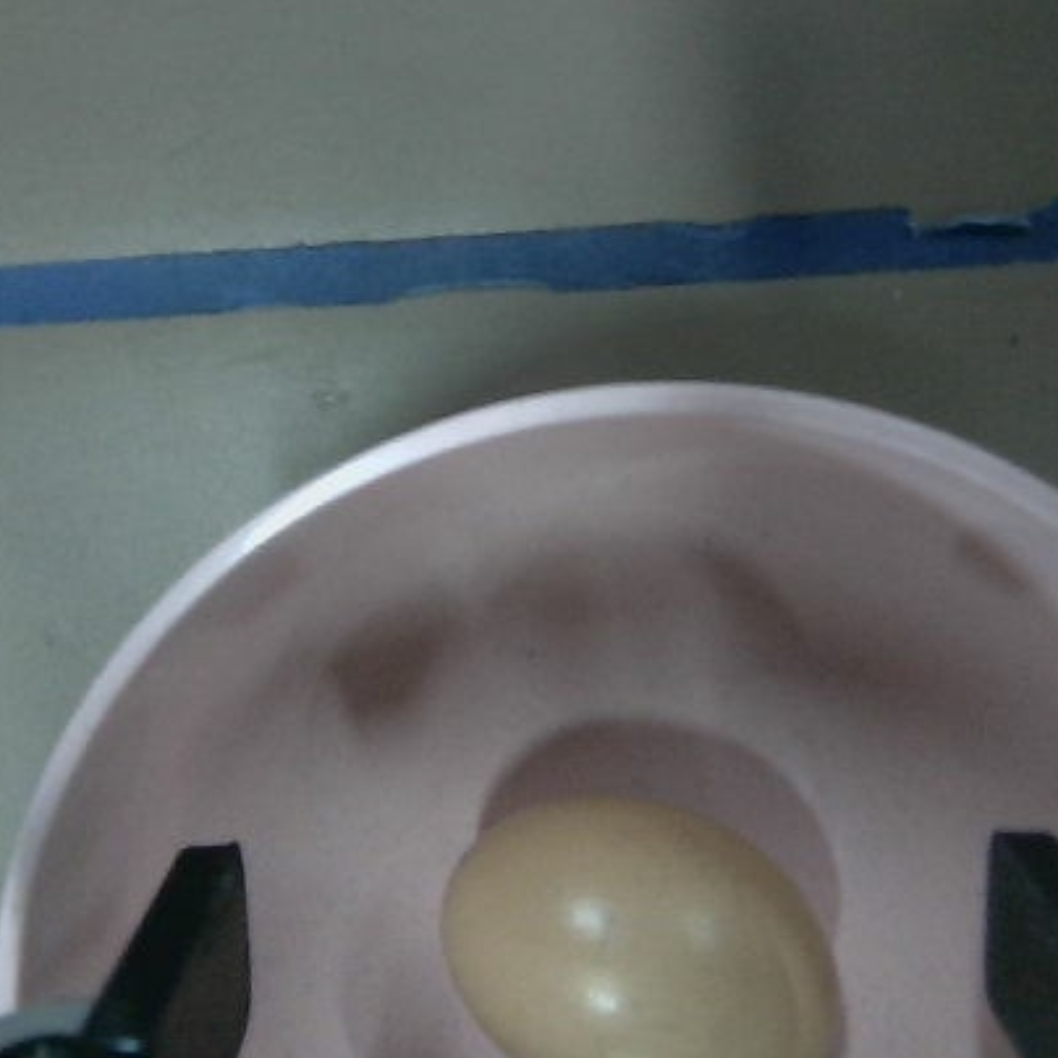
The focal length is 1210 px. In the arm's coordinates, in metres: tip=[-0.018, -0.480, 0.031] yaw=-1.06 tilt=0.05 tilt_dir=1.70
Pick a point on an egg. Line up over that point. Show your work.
Egg: pixel (637, 944)
Spot straight below the gripper: (604, 843)
Gap right in the picture ≈ 0.005 m
Gap up in the picture ≈ -0.012 m
Picture right, in the arm's axes = (cos(yaw), sin(yaw)) = (cos(-1.06), sin(-1.06)) = (0.489, -0.872)
Picture up, in the arm's axes = (-sin(yaw), cos(yaw)) = (0.872, 0.489)
Move = gap right × picture right + gap up × picture up = 0.005 × (0.489, -0.872) + (-0.012) × (0.872, 0.489) = (-0.008, -0.010) m
Target = tip + move = (-0.018, -0.480) + (-0.008, -0.010) = (-0.026, -0.490) m
Distance to move = √((-0.008)² + (-0.010)²) = 0.013 m
Lined up already (within 0.02 m)? 0.013 < 0.02, so yes
